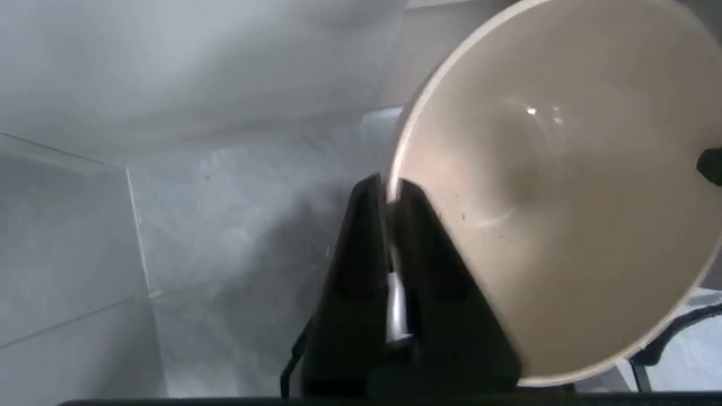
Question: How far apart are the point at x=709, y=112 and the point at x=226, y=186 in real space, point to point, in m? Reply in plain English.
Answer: The estimated distance from the point at x=226, y=186 to the point at x=709, y=112 is 0.674 meters.

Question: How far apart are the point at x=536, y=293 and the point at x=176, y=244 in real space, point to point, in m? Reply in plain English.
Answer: The estimated distance from the point at x=176, y=244 to the point at x=536, y=293 is 0.655 meters.

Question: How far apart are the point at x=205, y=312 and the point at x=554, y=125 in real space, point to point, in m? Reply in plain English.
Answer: The estimated distance from the point at x=554, y=125 to the point at x=205, y=312 is 0.679 meters.

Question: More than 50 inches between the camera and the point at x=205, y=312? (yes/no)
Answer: no

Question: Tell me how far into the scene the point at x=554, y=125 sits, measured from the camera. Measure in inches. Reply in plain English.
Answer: The range from the camera to the point at x=554, y=125 is 6.3 inches.

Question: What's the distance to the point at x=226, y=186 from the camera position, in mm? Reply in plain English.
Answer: Measured from the camera, the point at x=226, y=186 is 690 millimeters away.

